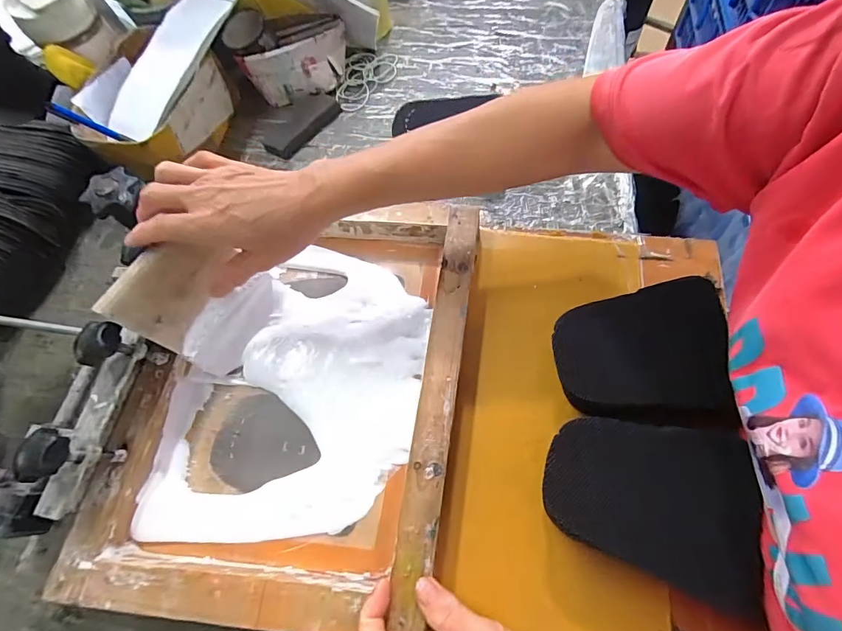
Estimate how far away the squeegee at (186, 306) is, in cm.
34.6
